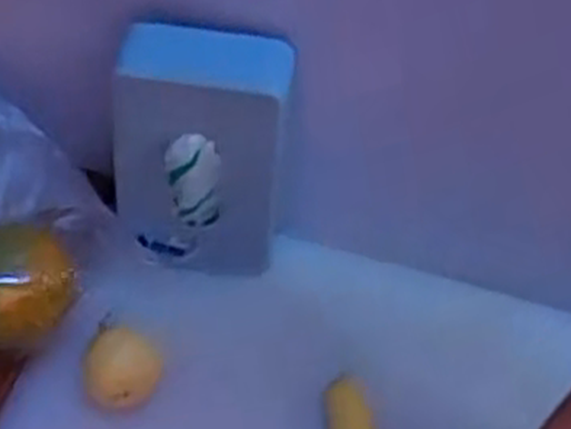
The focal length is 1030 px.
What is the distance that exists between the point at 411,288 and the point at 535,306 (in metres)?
0.089

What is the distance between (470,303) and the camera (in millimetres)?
780

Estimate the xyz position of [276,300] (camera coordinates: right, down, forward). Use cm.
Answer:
(-0.7, 6.3, 77.4)

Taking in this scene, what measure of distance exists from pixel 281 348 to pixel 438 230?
0.484ft

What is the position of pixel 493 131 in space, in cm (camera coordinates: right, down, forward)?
(15.3, -6.2, 77.6)

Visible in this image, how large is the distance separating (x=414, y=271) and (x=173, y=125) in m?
0.226

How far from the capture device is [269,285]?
0.778 meters

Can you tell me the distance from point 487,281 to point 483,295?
0.012 meters

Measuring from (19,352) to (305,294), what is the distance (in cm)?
21.7

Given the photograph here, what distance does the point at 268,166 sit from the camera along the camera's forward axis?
2.420ft

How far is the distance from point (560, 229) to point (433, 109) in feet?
0.414

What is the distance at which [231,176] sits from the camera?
28.64 inches

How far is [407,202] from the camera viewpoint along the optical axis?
0.785 metres

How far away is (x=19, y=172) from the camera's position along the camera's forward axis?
2.292 ft

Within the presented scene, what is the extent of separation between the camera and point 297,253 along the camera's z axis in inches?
30.99

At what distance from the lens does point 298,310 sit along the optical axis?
772mm

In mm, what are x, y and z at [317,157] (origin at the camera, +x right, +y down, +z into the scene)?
(24, -43, 779)

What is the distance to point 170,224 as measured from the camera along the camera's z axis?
75.0cm
